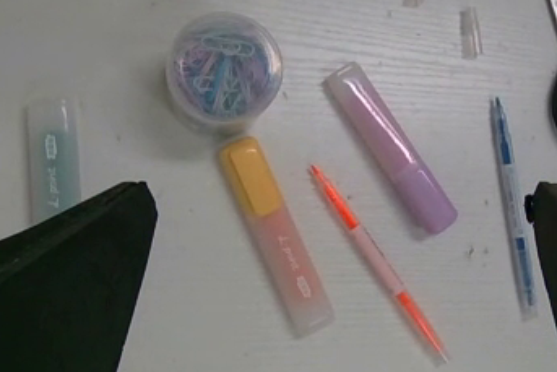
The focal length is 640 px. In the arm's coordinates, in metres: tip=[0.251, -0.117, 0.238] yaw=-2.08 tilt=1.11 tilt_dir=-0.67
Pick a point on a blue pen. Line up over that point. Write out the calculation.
Blue pen: pixel (513, 211)
Spot straight below the gripper: (236, 230)
Gap right in the picture: about 0.179 m
Gap up in the picture: about 0.013 m
Picture right, in the arm's axes = (cos(yaw), sin(yaw)) = (cos(-2.08), sin(-2.08)) = (-0.487, -0.873)
Picture up, in the arm's axes = (-sin(yaw), cos(yaw)) = (0.873, -0.487)
Move = gap right * picture right + gap up * picture up = 0.179 * (-0.487, -0.873) + 0.013 * (0.873, -0.487) = (-0.076, -0.163) m
New position = tip + move = (0.251, -0.117) + (-0.076, -0.163) = (0.175, -0.280) m
Distance to move = sqrt((-0.076)^2 + (-0.163)^2) = 0.180 m
Lined up before moving (within 0.02 m)? 0.180 >= 0.02, so no
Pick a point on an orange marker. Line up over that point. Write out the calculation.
Orange marker: pixel (273, 234)
Spot straight below the gripper: (236, 230)
Gap right in the picture: about 0.020 m
Gap up in the picture: about -0.003 m
Picture right, in the arm's axes = (cos(yaw), sin(yaw)) = (cos(-2.08), sin(-2.08)) = (-0.487, -0.873)
Picture up, in the arm's axes = (-sin(yaw), cos(yaw)) = (0.873, -0.487)
Move = gap right * picture right + gap up * picture up = 0.020 * (-0.487, -0.873) + (-0.003) * (0.873, -0.487) = (-0.012, -0.016) m
New position = tip + move = (0.251, -0.117) + (-0.012, -0.016) = (0.239, -0.133) m
Distance to move = sqrt((-0.012)^2 + (-0.016)^2) = 0.02000 m
Lined up before moving (within 0.02 m)? 0.02000 >= 0.02, so no
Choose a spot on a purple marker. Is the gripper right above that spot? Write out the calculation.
Purple marker: pixel (388, 148)
Spot straight below the gripper: (236, 230)
Gap right in the picture: about 0.088 m
Gap up in the picture: about 0.049 m
Picture right, in the arm's axes = (cos(yaw), sin(yaw)) = (cos(-2.08), sin(-2.08)) = (-0.487, -0.873)
Picture up, in the arm's axes = (-sin(yaw), cos(yaw)) = (0.873, -0.487)
Move = gap right * picture right + gap up * picture up = 0.088 * (-0.487, -0.873) + 0.049 * (0.873, -0.487) = (0.000, -0.101) m
New position = tip + move = (0.251, -0.117) + (0.000, -0.101) = (0.251, -0.218) m
Distance to move = sqrt(0.000^2 + (-0.101)^2) = 0.101 m
Lined up (within 0.02 m)? 0.101 >= 0.02, so no
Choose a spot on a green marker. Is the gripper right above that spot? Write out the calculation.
Green marker: pixel (47, 158)
Spot straight below the gripper: (236, 230)
Gap right in the picture: about -0.101 m
Gap up in the picture: about 0.037 m
Picture right, in the arm's axes = (cos(yaw), sin(yaw)) = (cos(-2.08), sin(-2.08)) = (-0.487, -0.873)
Picture up, in the arm's axes = (-sin(yaw), cos(yaw)) = (0.873, -0.487)
Move = gap right * picture right + gap up * picture up = -0.101 * (-0.487, -0.873) + 0.037 * (0.873, -0.487) = (0.081, 0.070) m
New position = tip + move = (0.251, -0.117) + (0.081, 0.070) = (0.332, -0.047) m
Distance to move = sqrt(0.081^2 + 0.070^2) = 0.107 m
Lined up (within 0.02 m)? 0.107 >= 0.02, so no
